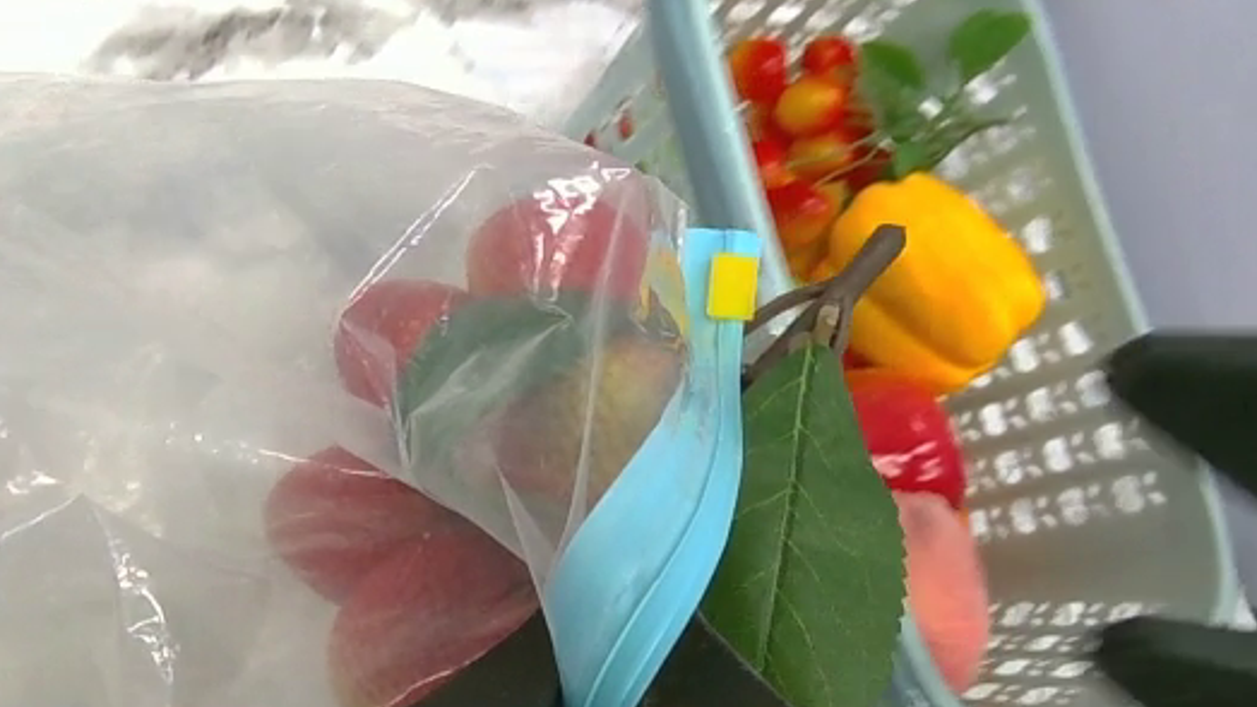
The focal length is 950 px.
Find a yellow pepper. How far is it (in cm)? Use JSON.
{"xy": [962, 292], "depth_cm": 35.9}
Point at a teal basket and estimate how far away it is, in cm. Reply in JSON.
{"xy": [1097, 525], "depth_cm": 39.1}
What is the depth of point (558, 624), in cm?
10.1
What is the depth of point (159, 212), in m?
0.304
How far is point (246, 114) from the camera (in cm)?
33.4
